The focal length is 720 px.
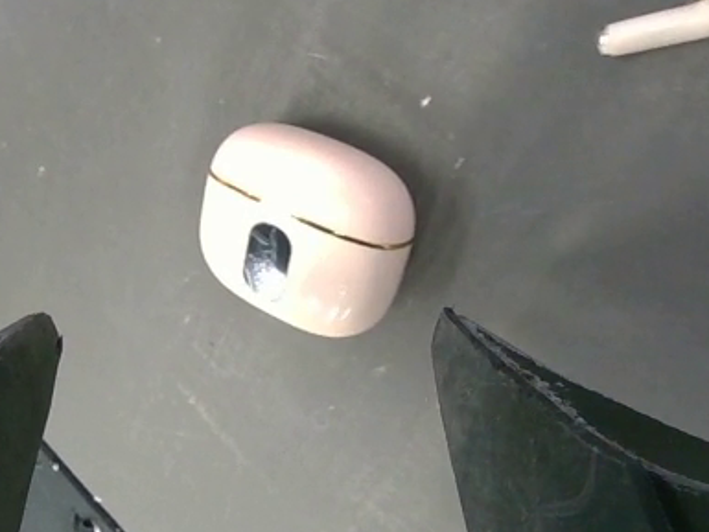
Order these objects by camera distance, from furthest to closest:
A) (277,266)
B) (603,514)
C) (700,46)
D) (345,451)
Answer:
(345,451) > (277,266) > (700,46) > (603,514)

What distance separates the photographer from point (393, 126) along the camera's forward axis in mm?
168

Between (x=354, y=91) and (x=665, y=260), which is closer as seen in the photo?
(x=665, y=260)

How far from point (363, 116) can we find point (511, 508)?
96 millimetres

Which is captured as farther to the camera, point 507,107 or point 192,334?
point 192,334

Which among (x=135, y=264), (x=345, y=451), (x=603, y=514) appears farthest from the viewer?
(x=135, y=264)

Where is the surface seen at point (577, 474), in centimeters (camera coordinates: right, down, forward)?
(2.6, 2.5, 9.0)

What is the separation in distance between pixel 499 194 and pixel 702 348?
49 mm

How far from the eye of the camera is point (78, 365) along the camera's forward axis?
250 millimetres

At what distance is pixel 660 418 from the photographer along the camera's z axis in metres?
0.156

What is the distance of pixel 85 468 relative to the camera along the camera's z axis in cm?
26.2

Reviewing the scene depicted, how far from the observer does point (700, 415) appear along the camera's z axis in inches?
6.00

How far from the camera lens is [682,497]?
0.070 meters

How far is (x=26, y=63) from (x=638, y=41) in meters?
0.186

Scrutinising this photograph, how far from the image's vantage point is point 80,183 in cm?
22.7

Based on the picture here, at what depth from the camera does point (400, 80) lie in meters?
0.165

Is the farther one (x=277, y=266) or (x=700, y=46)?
(x=277, y=266)

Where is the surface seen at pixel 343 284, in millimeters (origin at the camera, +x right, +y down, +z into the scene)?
(-3, 4, 160)

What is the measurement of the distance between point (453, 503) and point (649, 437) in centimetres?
10.1

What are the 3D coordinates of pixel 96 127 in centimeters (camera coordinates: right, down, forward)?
(-8.1, -4.3, 21.7)

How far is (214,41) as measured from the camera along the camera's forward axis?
0.187 m

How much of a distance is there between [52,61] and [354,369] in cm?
13.7

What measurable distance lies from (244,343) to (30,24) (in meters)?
0.126
